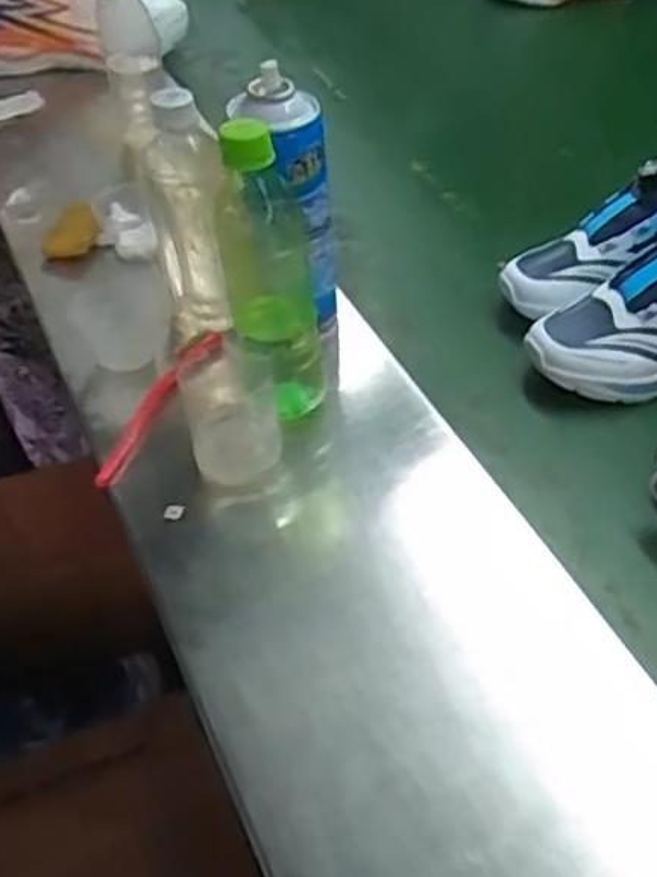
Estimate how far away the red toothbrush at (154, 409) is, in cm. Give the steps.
Opposite edges: (215, 331), (95, 484)
True span across the view ≈ 14.3 cm
Apparent span = √((215 - 95)² + (484 - 331)²) = 194 px
Focal length ≈ 920 px
Depth = focal length · true span / apparent span = 920 · 14.3 / 194 = 67.8 cm
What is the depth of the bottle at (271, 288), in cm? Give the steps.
Opposite edges: (246, 118), (286, 421)
True span across the view ≈ 20.9 cm
Apparent span = √((286 - 246)² + (421 - 118)²) = 306 px
Depth = focal length · true span / apparent span = 920 · 20.9 / 306 = 62.8 cm
